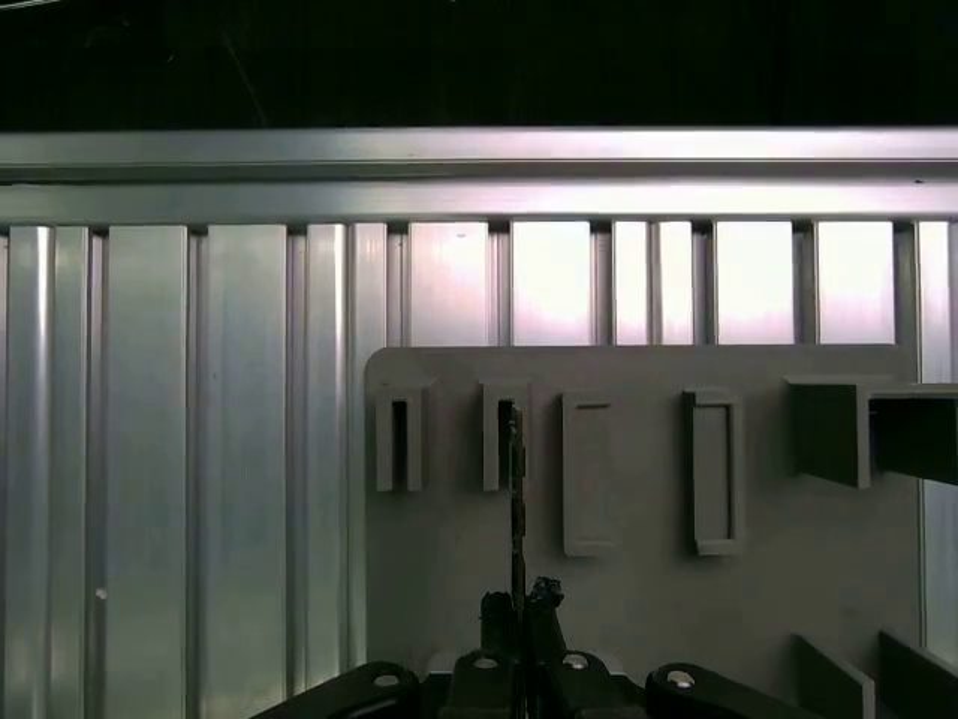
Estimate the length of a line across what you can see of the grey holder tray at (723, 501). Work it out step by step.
Actual span: about 20.8 cm
Edges: (367, 531), (918, 531)
Span in the image = 918 - 367 = 551 px
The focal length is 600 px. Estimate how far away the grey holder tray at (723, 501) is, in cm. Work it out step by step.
Depth = focal length * actual span / span in the image = 600 * 20.8 / 551 = 22.6 cm
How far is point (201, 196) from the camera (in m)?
0.23
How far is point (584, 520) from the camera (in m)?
0.21
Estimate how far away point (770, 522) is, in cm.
22.2
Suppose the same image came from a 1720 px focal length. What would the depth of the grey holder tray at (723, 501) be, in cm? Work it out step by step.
Depth = focal length * actual span / span in the image = 1720 * 20.8 / 551 = 64.9 cm
